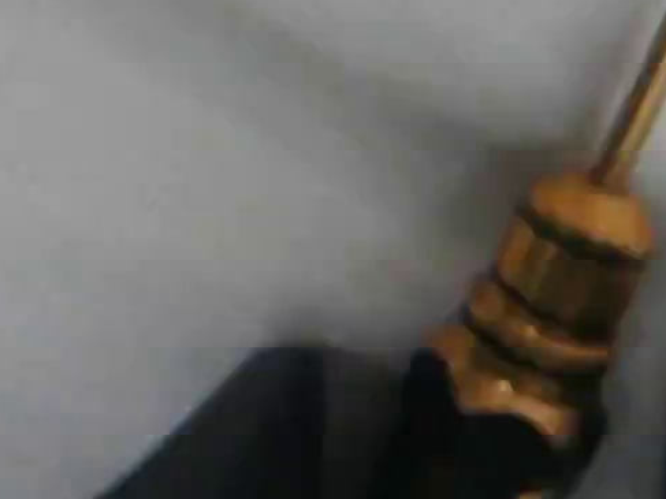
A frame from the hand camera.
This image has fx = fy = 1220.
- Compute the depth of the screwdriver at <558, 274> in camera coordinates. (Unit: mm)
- Somewhere near 99 mm.
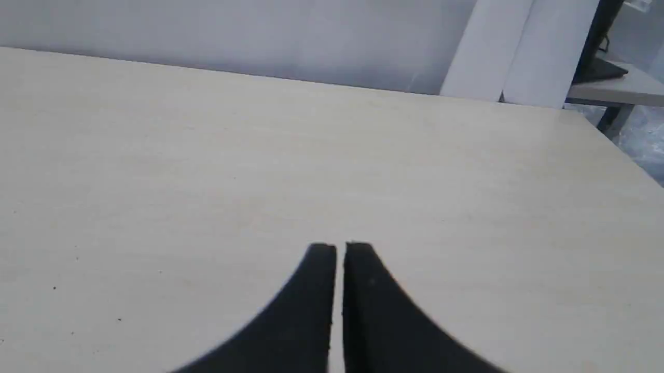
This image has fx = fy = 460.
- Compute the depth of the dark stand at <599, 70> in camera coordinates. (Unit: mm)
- Somewhere near 949 mm.
